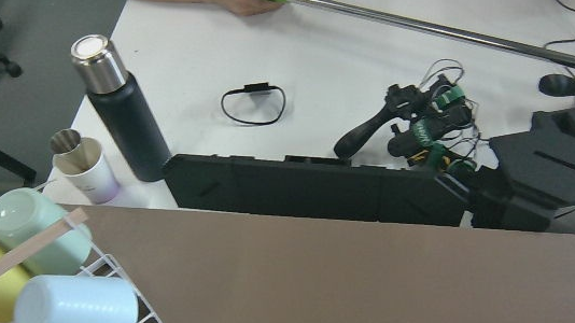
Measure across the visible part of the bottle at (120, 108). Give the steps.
Physical span ≈ 6.6 cm
Edges: (102, 119), (142, 96)
Apparent span = √((142 − 102)² + (119 − 96)²) = 46 px
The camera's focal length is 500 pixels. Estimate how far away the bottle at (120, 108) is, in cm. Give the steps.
Distance from the camera = focal length × physical span / apparent span = 500 × 6.6 / 46 = 71.7 cm
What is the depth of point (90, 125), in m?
0.90
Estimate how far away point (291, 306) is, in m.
0.58
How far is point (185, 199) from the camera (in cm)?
71.7
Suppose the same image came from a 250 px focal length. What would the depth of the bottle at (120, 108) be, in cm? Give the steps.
Distance from the camera = focal length × physical span / apparent span = 250 × 6.6 / 46 = 35.9 cm
